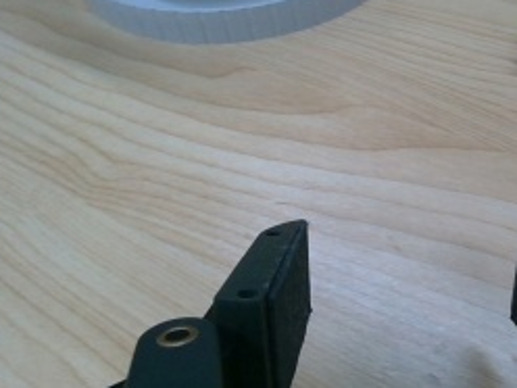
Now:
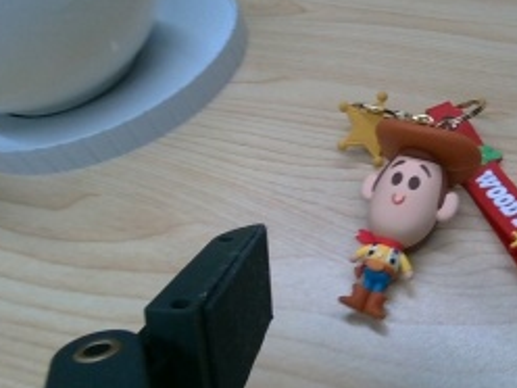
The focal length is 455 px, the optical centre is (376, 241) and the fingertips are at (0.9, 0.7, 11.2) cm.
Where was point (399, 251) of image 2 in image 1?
out of view
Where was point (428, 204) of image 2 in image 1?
out of view
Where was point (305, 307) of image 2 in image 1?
[502, 196]
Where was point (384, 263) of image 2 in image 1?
out of view
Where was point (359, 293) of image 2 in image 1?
out of view
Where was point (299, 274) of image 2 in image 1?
[490, 165]
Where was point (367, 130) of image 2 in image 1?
out of view
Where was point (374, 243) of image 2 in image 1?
out of view
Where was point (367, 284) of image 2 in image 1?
out of view
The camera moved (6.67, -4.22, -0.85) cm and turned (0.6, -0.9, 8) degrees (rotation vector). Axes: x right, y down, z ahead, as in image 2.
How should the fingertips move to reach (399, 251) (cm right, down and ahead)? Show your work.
Same point in image 1: out of view, so can't triangulate
Depth by eye ≈ 15.5 cm
Right of the camera = (x - centre x) · depth / focal length = (399 - 376) · 15.5 / 455 = 0.8 cm
Down from the camera = (y - centre y) · depth / focal length = (251 - 241) · 15.5 / 455 = 0.3 cm
Offset = (right, down, depth) - fingertips = (0.8, 0.3, 15.5) - (0.9, 0.7, 11.2) = (-0.1, -0.4, 4.3) cm
Would closing now pinch that exact spot? no
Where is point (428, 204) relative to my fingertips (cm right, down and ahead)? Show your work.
Same point in image 1: out of view, so can't triangulate
Depth by eye ≈ 15.4 cm
Right of the camera = (x - centre x) · depth / focal length = (428 - 376) · 15.4 / 455 = 1.8 cm
Down from the camera = (y - centre y) · depth / focal length = (204 - 241) · 15.4 / 455 = -1.3 cm
Offset = (right, down, depth) - fingertips = (1.8, -1.3, 15.4) - (0.9, 0.7, 11.2) = (0.9, -2.0, 4.2) cm
Would closing now pinch that exact spot? no
